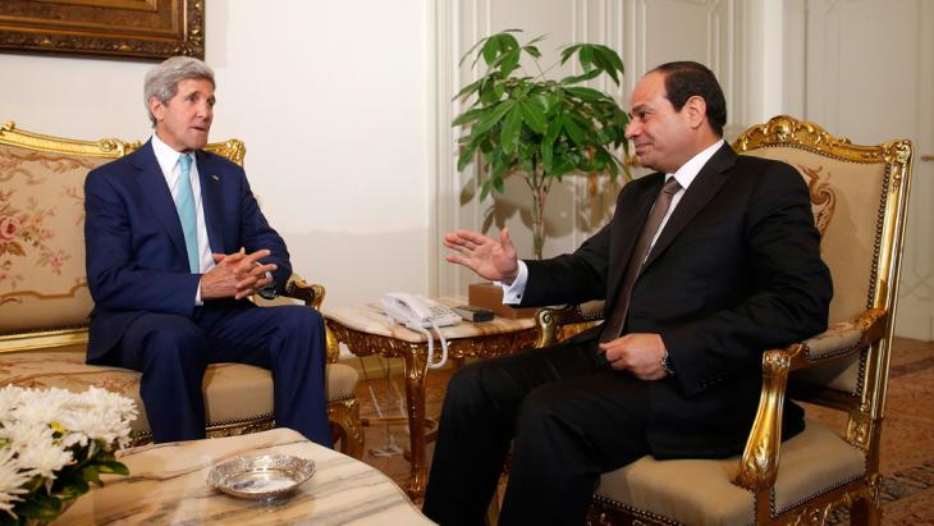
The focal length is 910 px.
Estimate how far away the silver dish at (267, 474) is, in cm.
165.1
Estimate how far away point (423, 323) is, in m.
2.96
